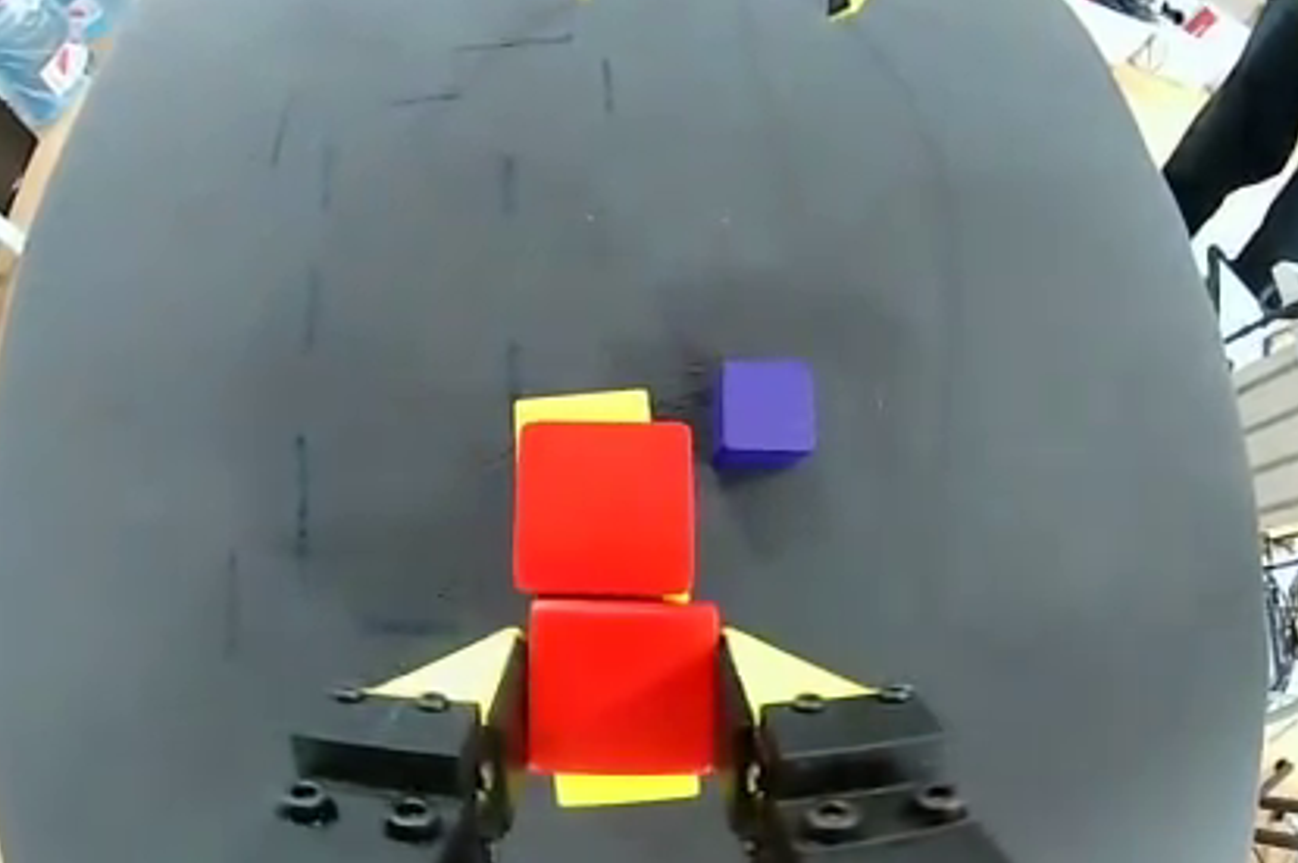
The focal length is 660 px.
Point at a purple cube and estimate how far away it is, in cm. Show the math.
Pixel: (764, 408)
Edge pixels: (764, 361), (764, 467)
Apparent span = 467 − 361 = 106 px
True span ≈ 3.5 cm
Distance = focal length × true span ÷ apparent span = 660 × 3.5 ÷ 106 = 21.8 cm
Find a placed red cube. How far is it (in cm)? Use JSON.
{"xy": [620, 670], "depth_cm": 9.8}
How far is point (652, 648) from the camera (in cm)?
9.9
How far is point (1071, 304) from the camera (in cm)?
26.0
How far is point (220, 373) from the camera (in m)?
0.242
